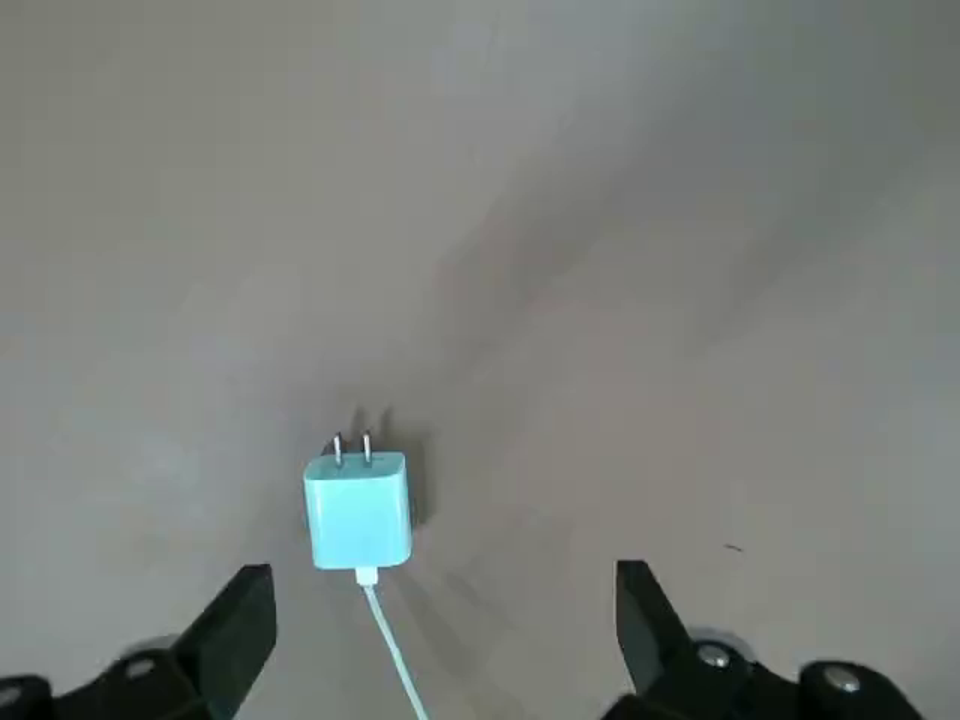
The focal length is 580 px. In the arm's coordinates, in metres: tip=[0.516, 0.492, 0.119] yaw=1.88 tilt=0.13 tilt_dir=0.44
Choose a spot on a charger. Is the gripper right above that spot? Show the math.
Charger: pixel (357, 495)
Spot straight below the gripper: (459, 420)
Gap right in the image: about -0.042 m
Gap up in the image: about -0.022 m
Image right, in the arm's axes = (cos(yaw), sin(yaw)) = (cos(1.88), sin(1.88)) = (-0.304, 0.953)
Image up, in the arm's axes = (-sin(yaw), cos(yaw)) = (-0.953, -0.304)
Move = gap right * image right + gap up * image up = -0.042 * (-0.304, 0.953) + (-0.022) * (-0.953, -0.304) = (0.034, -0.033) m
New position = tip + move = (0.516, 0.492) + (0.034, -0.033) = (0.550, 0.459) m
Length of the move = sqrt(0.034^2 + (-0.033)^2) = 0.047 m
Lined up (within 0.02 m)? 0.047 >= 0.02, so no
